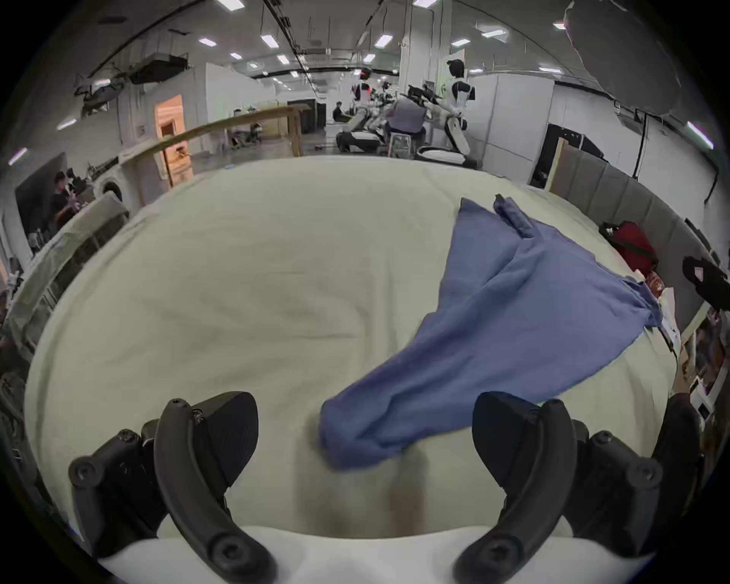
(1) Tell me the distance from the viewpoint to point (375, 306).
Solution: 20.2 cm.
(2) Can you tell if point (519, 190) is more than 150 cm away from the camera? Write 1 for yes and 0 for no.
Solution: 0
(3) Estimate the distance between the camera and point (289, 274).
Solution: 22.9 cm.
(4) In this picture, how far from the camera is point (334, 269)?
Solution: 23.8 cm.
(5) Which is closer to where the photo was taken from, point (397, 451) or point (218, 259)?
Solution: Point (397, 451).
